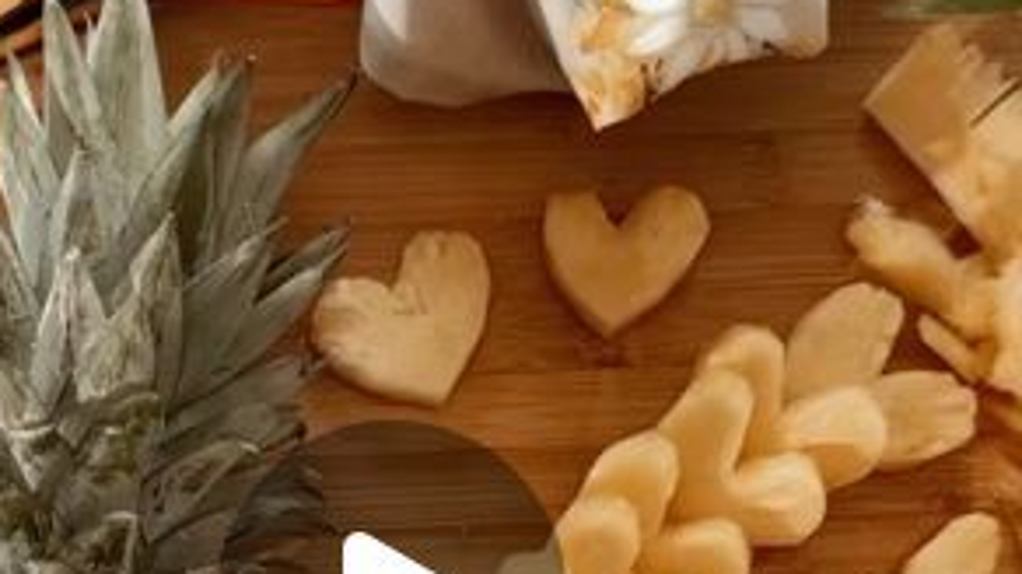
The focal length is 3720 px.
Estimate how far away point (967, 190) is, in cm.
82.5
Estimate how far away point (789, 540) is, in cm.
80.3
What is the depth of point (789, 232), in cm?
83.3
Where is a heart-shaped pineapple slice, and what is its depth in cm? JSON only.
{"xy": [407, 320], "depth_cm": 81.5}
